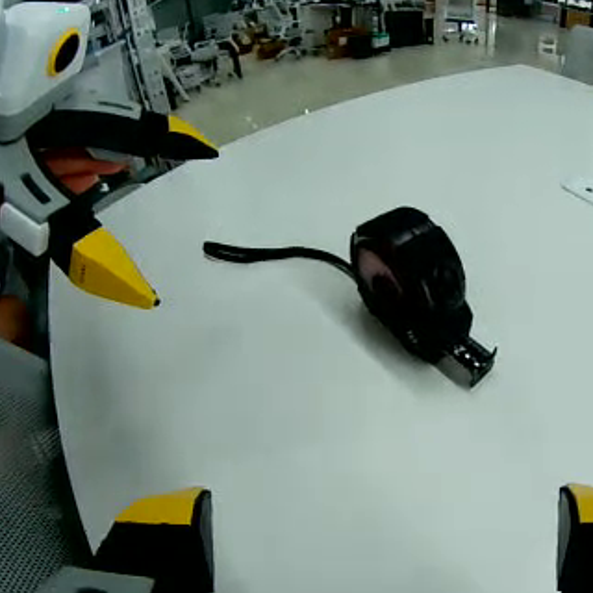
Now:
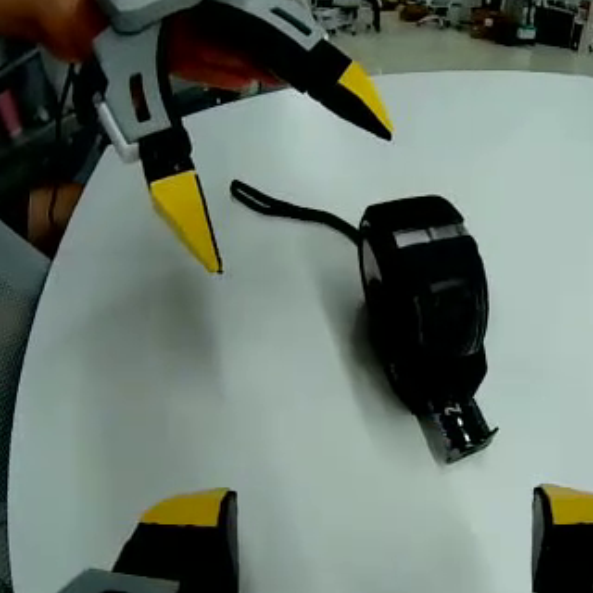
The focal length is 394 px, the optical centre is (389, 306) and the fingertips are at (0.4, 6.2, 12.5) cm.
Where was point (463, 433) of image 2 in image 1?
[473, 362]
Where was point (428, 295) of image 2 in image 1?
[429, 272]
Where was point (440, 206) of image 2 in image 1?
[412, 213]
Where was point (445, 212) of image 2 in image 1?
[417, 215]
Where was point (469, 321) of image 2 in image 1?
[455, 282]
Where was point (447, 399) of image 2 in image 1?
[452, 344]
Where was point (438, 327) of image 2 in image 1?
[441, 291]
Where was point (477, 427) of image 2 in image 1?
[480, 354]
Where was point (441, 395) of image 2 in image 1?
[448, 343]
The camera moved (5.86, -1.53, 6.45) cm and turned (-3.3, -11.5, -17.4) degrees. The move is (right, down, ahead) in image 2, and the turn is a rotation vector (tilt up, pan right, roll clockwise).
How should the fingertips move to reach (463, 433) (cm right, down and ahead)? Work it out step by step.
Same point in image 1: (473, 362)
Lens distortion: small
Corrected for the turn = (473, 362) rotated by (3.3, 11.5, 17.4) degrees = (539, 378)
Parallax in x = 539 - 463 = 76 px
Pixels from centre = 539 - 389 = 150 px
Depth = (focal length * move right - pixels from centre * move ahead) / parallax = (394 * 5.86 - 150 * 6.45) / 76 = (2308.84 - 967.5) / 76 = 1341.34 / 76 = 17.6 cm
Right of the camera ~ 3.5 cm
Down from the camera ~ 6.0 cm
Offset = (right, down, depth) - fingertips = (3.5, 6.0, 17.6) - (0.4, 6.2, 12.5) = (3.1, -0.2, 5.1) cm
Between the fingers? no
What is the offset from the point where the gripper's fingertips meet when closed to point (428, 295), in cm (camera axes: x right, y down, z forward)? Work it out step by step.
Same point in image 1: (429, 272)
Lens distortion: small
Corrected for the turn = (429, 272) rotated by (3.3, 11.5, 17.4) degrees = (523, 274)
Parallax in x = 523 - 428 = 95 px
Pixels from centre = 523 - 389 = 134 px
Depth = (focal length * move right - pixels from centre * move ahead) / parallax = (394 * 5.86 - 134 * 6.45) / 95 = (2308.84 - 864.3) / 95 = 1444.54 / 95 = 15.2 cm
Right of the camera = (x - centre x) * depth / focal length = (428 - 389) * 15.2 / 394 = 1.5 cm
Down from the camera = (y - centre y) * depth / focal length = (295 - 306) * 15.2 / 394 = -0.4 cm
Offset = (right, down, depth) - fingertips = (1.5, -0.4, 15.2) - (0.4, 6.2, 12.5) = (1.1, -6.6, 2.7) cm
Between the fingers? no
